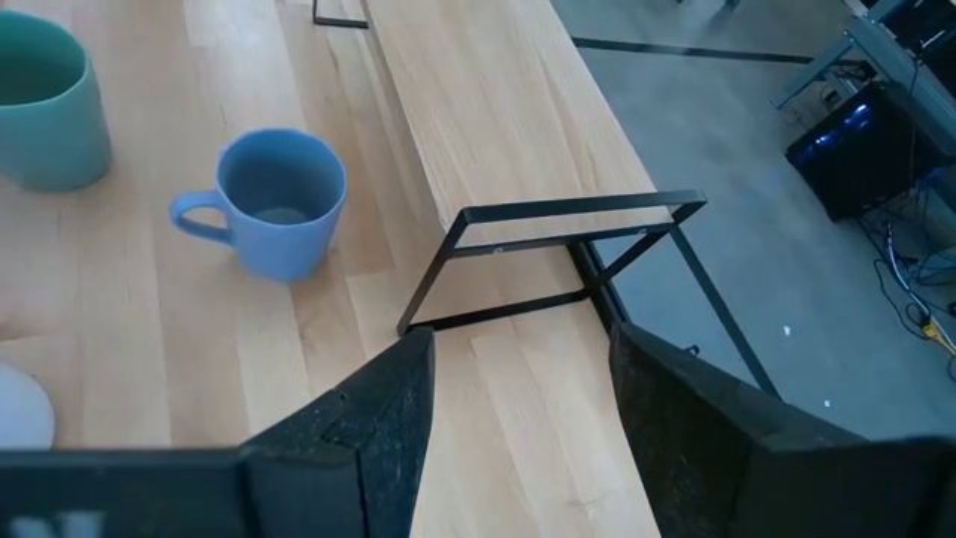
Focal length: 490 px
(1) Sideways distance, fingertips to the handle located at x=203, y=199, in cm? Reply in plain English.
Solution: To be in line with the handle located at x=203, y=199, the fingertips should slide 19.2 cm to the left.
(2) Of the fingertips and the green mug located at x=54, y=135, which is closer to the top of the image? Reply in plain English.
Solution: The green mug located at x=54, y=135 is nearer the top of the image than the fingertips.
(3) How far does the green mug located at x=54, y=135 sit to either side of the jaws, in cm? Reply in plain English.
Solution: To be in line with the green mug located at x=54, y=135, the fingertips should slide 29.7 cm to the left.
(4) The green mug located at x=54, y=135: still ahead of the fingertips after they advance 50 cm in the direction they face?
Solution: no
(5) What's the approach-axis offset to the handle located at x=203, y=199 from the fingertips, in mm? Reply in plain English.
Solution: The forward distance from the fingertips along the gripper's pointing direction to the handle located at x=203, y=199 is 223 mm.
